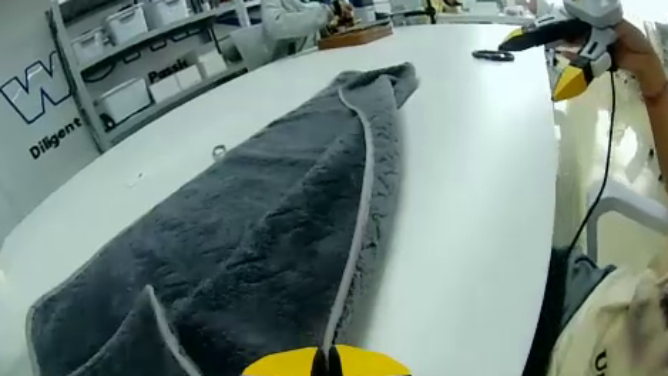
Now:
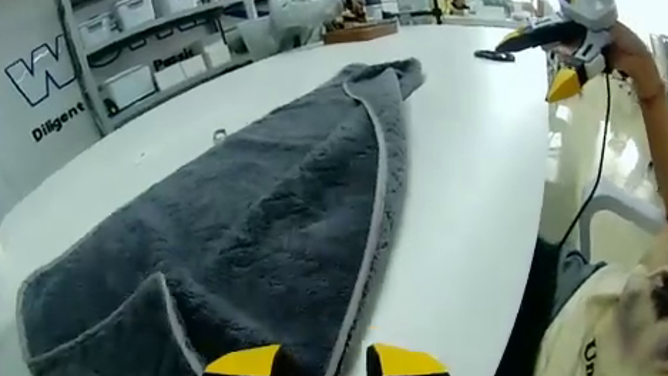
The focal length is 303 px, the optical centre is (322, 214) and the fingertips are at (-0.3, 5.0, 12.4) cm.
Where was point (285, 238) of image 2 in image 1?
[292, 254]
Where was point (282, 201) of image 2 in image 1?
[287, 215]
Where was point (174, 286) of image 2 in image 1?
[180, 308]
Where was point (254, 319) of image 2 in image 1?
[266, 340]
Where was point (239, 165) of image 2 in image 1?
[242, 182]
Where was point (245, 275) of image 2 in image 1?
[255, 291]
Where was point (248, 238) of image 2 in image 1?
[255, 253]
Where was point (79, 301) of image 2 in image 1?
[87, 325]
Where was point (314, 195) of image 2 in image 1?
[319, 209]
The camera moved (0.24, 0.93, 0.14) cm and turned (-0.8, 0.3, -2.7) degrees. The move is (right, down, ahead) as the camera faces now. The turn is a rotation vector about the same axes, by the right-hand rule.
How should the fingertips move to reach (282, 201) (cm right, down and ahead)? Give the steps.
Same point in image 1: (287, 215)
Lens distortion: small
Without the rotation = (287, 215) rotated by (0.8, -0.3, 2.7) degrees = (285, 209)
Parallax in y = 209 - 201 = 8 px, too small to triangulate
Estimated depth ≈ 23.5 cm
Right of the camera = (x - centre x) × depth / focal length = (282 - 322) × 23.5 / 303 = -3.1 cm
Down from the camera = (y - centre y) × depth / focal length = (201 - 214) × 23.5 / 303 = -1.0 cm
From the fingertips = (right, down, depth) - fingertips = (-3.1, -1.0, 23.5) - (-0.3, 5.0, 12.4) = (-2.8, -6.0, 11.1) cm
Would closing now pinch that exact spot? no
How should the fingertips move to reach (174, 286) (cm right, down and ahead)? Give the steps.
Same point in image 1: (180, 308)
Lens distortion: too large to triangulate
Estimated depth ≈ 18.1 cm
Right of the camera ≈ -9.8 cm
Down from the camera ≈ 4.8 cm
From the fingertips = (right, down, depth) - fingertips = (-9.8, 4.8, 18.1) - (-0.3, 5.0, 12.4) = (-9.5, -0.2, 5.7) cm
Would closing now pinch that exact spot? no
